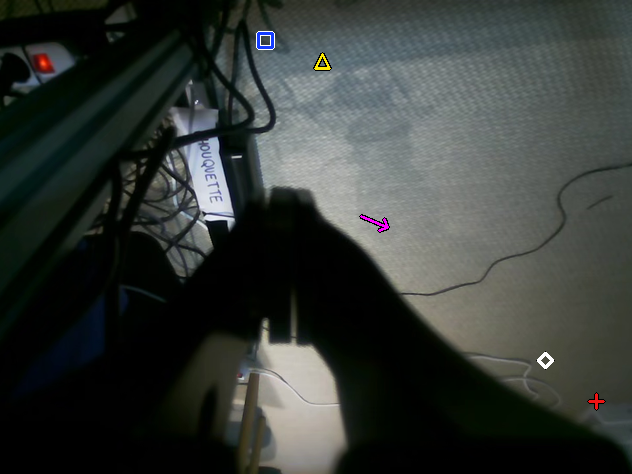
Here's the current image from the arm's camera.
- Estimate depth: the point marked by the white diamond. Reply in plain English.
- The point marked by the white diamond appears at a camera distance of 98.9cm.
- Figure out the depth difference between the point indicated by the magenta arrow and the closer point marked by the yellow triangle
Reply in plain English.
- The distance from the camera to the point indicated by the magenta arrow minus the distance to the point marked by the yellow triangle comes out to 18.2cm.
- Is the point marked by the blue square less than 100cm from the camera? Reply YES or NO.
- YES
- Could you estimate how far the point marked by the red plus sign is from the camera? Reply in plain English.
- From the lens, the point marked by the red plus sign is about 112.4cm away.
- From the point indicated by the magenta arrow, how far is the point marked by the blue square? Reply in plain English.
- In the real scene, the point indicated by the magenta arrow and the point marked by the blue square are separated by 38.9cm, point to point.
